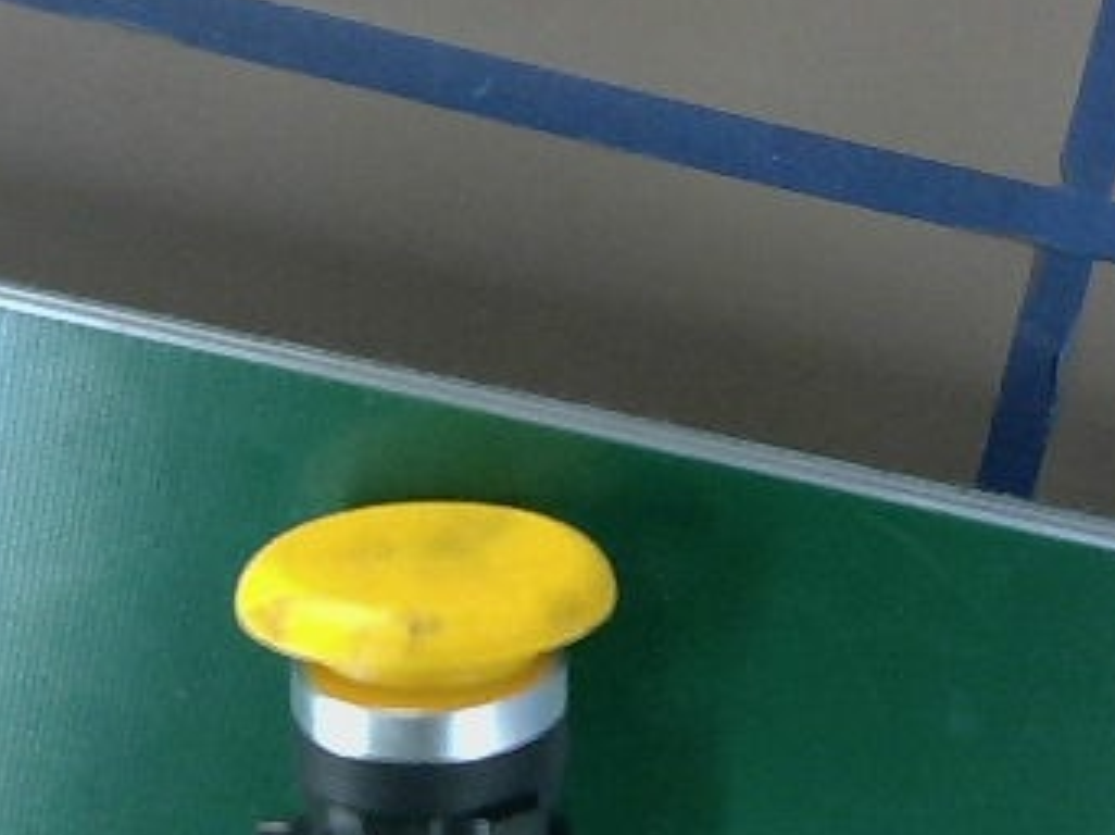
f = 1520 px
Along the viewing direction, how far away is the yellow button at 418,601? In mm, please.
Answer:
~164mm
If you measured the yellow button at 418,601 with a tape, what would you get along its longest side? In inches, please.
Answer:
~1.7in
